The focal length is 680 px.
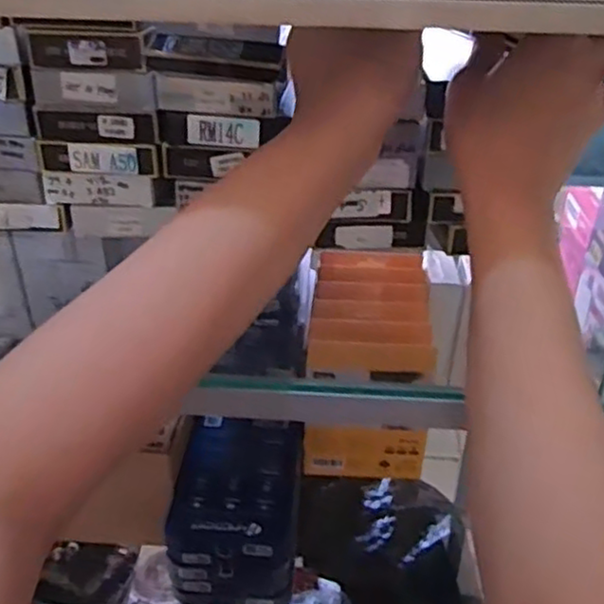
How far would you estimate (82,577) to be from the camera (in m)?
0.73

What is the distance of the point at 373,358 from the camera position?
1.805ft

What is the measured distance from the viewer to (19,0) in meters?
0.24

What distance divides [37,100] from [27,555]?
0.34 m

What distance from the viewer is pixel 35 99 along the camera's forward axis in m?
0.49

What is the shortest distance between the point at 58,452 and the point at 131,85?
0.29 meters

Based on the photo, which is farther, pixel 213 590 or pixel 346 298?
pixel 346 298

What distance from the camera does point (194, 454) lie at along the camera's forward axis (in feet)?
1.79

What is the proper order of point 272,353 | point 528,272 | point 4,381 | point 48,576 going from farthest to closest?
point 48,576
point 272,353
point 528,272
point 4,381

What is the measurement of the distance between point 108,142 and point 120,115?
0.077ft

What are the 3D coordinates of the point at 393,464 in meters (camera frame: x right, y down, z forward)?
(0.082, 0.145, 0.600)

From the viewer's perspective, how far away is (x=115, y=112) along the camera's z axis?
0.49 metres

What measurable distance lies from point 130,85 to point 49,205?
0.386 feet

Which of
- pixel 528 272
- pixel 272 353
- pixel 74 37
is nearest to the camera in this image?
pixel 528 272

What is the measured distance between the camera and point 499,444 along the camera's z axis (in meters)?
0.31

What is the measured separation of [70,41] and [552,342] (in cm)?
36.8

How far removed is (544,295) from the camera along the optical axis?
1.002 ft

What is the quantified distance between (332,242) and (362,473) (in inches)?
8.95

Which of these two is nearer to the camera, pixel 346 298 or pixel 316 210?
pixel 316 210

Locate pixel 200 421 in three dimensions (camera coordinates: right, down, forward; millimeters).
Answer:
(-87, 102, 576)

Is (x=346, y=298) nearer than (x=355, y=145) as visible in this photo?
No

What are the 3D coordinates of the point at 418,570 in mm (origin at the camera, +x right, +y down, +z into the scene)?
(112, 257, 638)

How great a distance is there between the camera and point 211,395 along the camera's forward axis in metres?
0.36
